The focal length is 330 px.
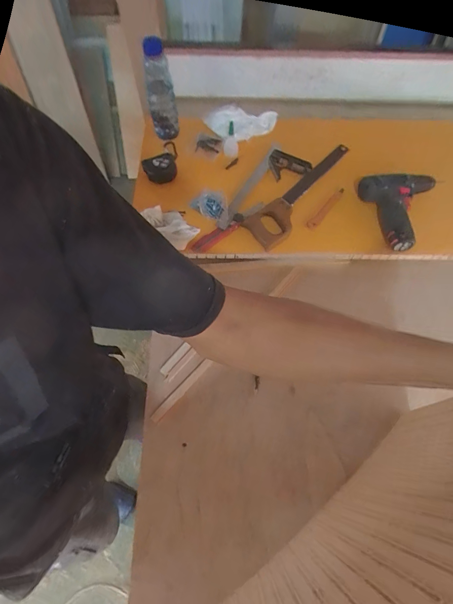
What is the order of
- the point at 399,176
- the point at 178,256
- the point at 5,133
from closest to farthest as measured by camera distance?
the point at 5,133, the point at 178,256, the point at 399,176

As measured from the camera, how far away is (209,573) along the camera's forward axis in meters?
0.50

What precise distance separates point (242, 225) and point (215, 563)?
621mm

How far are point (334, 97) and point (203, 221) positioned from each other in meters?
0.56

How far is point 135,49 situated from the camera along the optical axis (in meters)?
0.81

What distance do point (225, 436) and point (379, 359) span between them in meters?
0.37

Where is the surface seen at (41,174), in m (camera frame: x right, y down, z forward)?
(-0.117, -0.080, 0.208)

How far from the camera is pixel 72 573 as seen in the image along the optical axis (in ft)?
3.71

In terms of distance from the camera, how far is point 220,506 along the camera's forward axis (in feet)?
1.78

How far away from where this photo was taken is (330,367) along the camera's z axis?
0.31 meters

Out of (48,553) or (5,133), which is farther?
(48,553)

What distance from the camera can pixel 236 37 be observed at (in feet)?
5.53

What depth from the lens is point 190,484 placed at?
1.835ft

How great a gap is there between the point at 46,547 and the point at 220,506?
0.26 m

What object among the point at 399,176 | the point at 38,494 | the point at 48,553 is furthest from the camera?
the point at 399,176

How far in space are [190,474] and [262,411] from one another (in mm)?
163

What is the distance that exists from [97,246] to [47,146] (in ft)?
0.23

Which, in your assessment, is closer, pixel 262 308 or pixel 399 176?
pixel 262 308

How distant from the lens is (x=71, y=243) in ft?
0.75

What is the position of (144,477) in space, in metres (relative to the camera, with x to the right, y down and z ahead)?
(-0.140, 0.301, 0.565)

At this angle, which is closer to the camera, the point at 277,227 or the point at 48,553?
the point at 48,553

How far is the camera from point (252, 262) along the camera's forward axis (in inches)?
28.91

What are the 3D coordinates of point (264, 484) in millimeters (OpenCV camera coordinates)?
(64, 307, 554)
